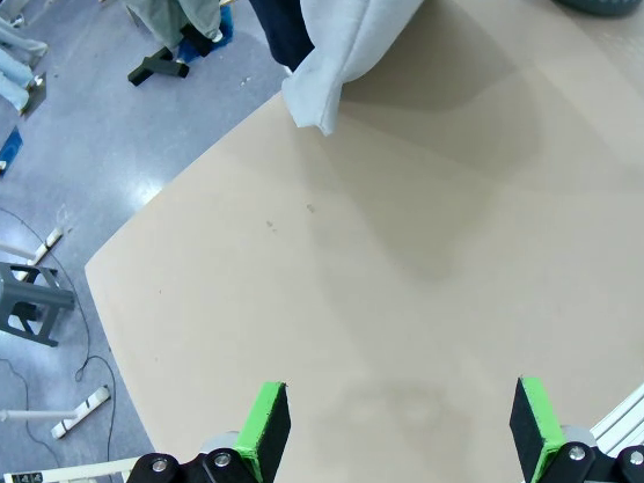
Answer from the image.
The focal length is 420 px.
> The surface at (51, 48) is how far from the camera?
About 8.9 feet
> From the camera, how far is the surface at (66, 123)?
About 7.4 feet
> What's the distance from my viewpoint to the surface at (21, 301)?
About 5.4 feet
> Range to the surface at (75, 134)?
About 7.1 feet
> Estimate, in the real 3D scene, the distance from the surface at (66, 123) to the surface at (613, 129).
About 9.1 feet
> Tell me if the surface at (613, 129) is beyond 2 feet from the camera.
No
> How far away does the surface at (149, 77) sit from the point where this was shot?
About 6.7 feet
> Depth reading at the surface at (88, 305)?
About 5.9 feet
